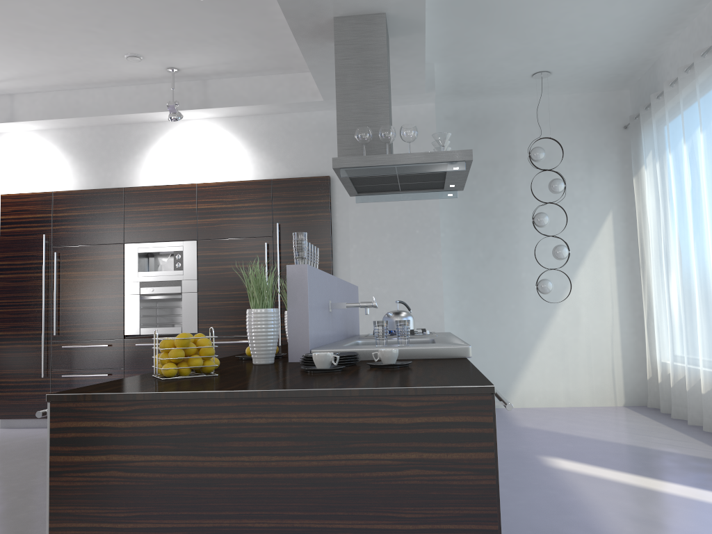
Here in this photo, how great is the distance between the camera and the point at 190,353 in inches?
87.1

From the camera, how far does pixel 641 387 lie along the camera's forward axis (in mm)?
6674

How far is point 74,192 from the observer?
6579 millimetres

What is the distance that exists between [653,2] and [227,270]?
14.8 ft

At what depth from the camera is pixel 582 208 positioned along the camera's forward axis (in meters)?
6.89

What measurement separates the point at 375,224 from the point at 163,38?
8.49 feet

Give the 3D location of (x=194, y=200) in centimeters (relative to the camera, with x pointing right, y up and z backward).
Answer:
(-168, 69, -643)

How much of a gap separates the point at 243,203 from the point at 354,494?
197 inches

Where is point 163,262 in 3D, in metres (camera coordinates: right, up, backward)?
(-2.09, 0.05, -6.69)

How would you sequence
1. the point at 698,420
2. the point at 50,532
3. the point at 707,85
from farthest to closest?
the point at 698,420 → the point at 707,85 → the point at 50,532

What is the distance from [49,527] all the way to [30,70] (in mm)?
5384

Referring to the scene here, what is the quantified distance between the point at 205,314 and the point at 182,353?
4.25 metres

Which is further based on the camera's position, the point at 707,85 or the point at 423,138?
the point at 423,138

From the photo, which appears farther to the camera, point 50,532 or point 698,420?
point 698,420

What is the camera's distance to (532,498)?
11.4 feet

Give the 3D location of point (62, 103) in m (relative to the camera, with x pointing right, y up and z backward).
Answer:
(-3.05, 1.70, -6.42)

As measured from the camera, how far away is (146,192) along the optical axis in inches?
255

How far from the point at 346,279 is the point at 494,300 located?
5.90ft

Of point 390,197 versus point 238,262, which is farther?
point 238,262

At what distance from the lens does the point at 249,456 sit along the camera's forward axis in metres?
1.71

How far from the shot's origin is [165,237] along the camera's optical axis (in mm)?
6428

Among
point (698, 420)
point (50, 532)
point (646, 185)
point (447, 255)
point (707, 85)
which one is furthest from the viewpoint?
point (447, 255)

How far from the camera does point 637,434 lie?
5138mm
